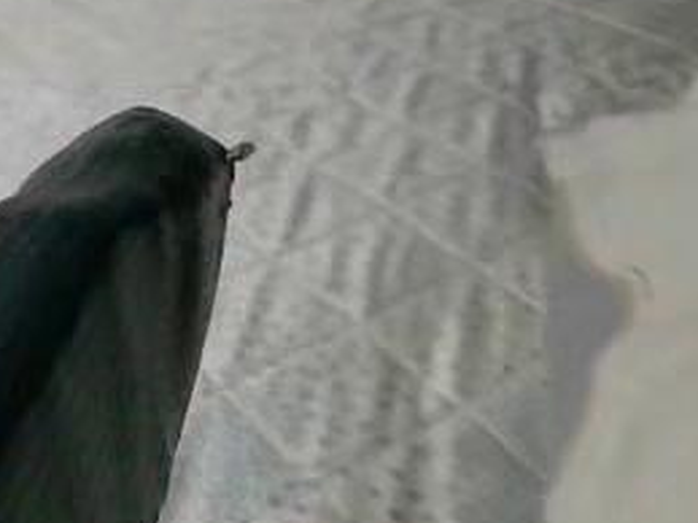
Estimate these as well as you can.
### Give me the depth of pixel [130, 440]. No need to be exact.
84 mm

### Pixel [645, 295] or pixel [631, 28]: which one is nearer the camera?
pixel [645, 295]

### Compare the depth of pixel [543, 125] and pixel [189, 195]; which is closer to the camera?
pixel [189, 195]

### What depth would a depth sensor at the camera report for pixel [397, 473]? No need to be exact.
610 mm

### How far away from the viewer does pixel [451, 41] sit? No need to be exact.
1040 mm

### Between pixel [631, 28] and pixel [645, 295], how far is it? No need to be exact.
593 mm

### Estimate the true distance between pixel [130, 440] and pixel [189, 195]. No need to be exact.
21 mm

